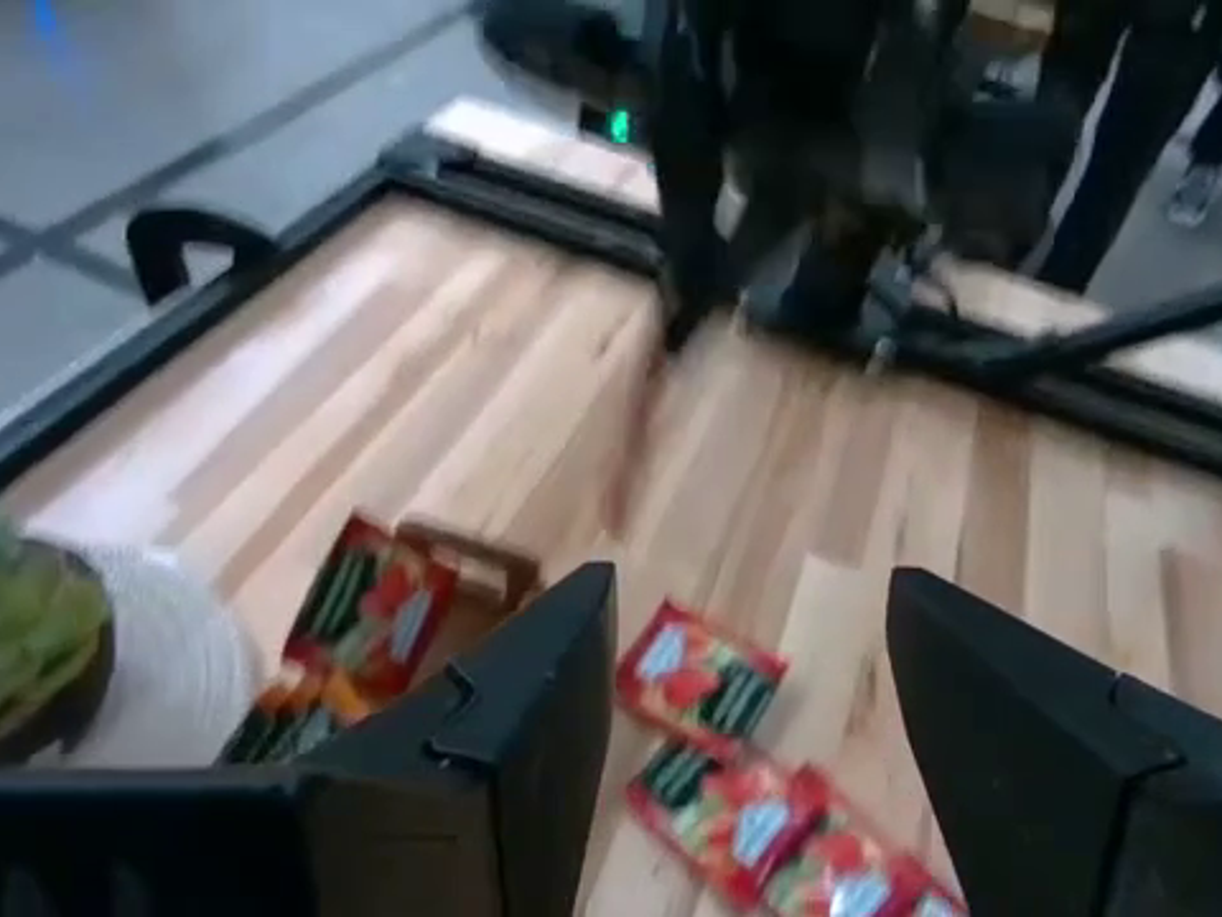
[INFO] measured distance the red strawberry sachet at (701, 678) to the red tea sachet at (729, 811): 6.7cm
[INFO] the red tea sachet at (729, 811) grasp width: 7.5cm
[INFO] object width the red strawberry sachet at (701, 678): 7.3cm
